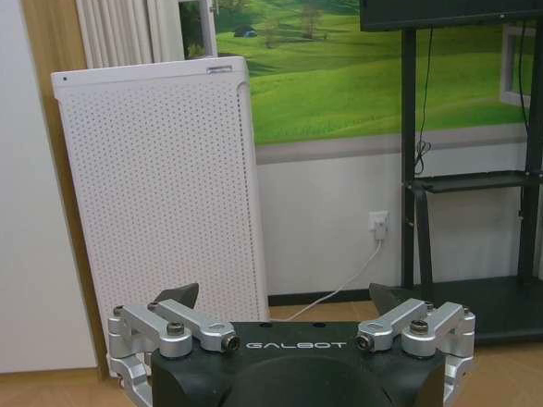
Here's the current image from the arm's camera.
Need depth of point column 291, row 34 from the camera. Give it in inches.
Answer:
58.3 inches or so.
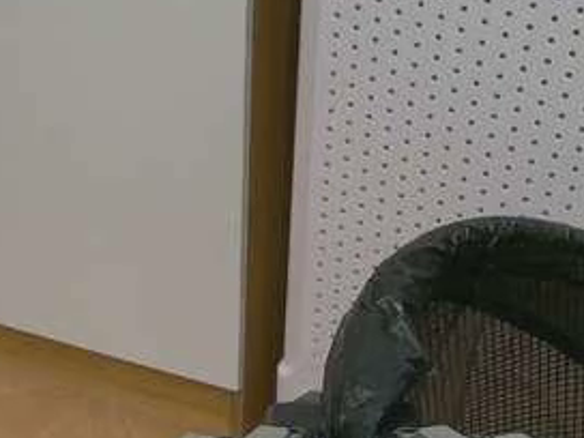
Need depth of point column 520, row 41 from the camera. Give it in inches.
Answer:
25.3 inches or so.
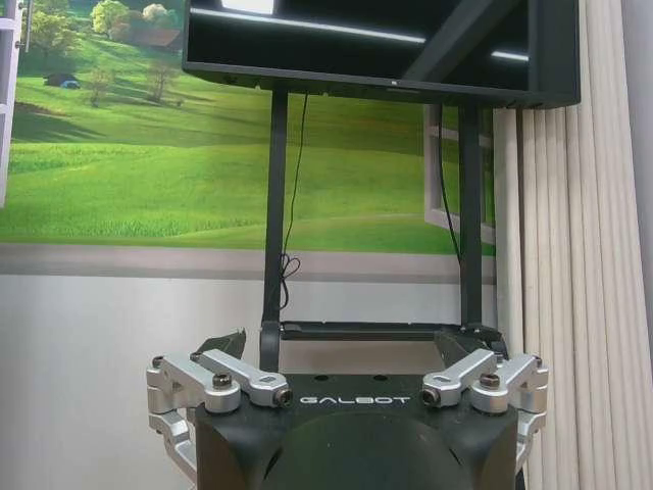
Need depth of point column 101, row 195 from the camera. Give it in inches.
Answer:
42.9 inches or so.
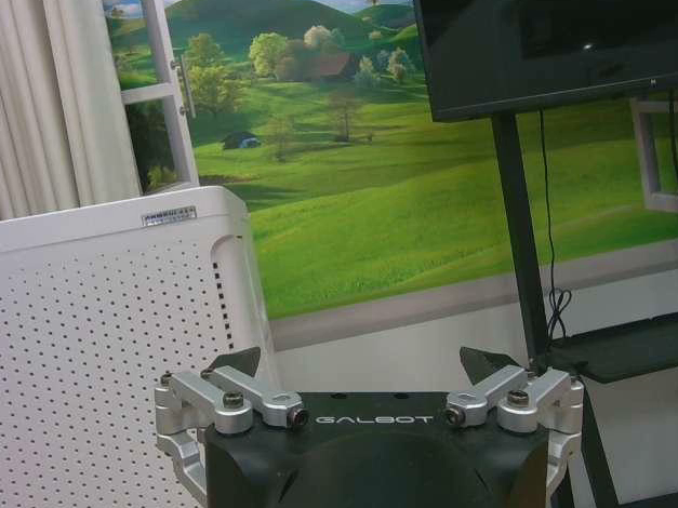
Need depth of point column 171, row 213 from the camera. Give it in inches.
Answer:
22.1 inches or so.
